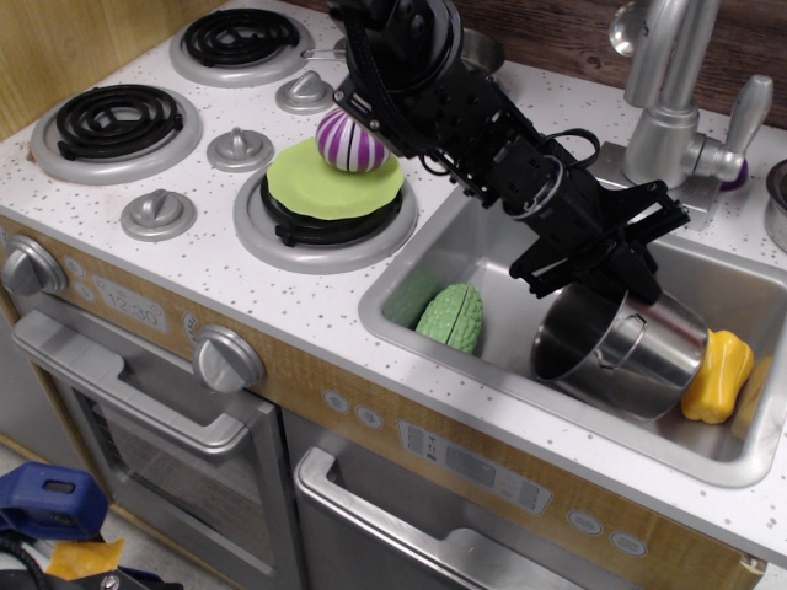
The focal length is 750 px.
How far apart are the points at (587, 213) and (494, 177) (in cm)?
6.2
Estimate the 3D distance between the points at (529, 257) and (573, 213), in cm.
5.0
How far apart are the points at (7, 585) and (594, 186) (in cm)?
34.5
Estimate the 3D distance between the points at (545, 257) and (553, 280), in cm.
2.5
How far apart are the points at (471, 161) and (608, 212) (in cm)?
8.5
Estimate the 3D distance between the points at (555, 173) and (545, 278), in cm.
8.1
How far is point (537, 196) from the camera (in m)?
0.389
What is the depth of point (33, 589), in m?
0.258
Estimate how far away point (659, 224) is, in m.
0.409
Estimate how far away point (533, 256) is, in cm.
43.9
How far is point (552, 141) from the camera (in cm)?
41.3
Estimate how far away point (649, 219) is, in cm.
41.3
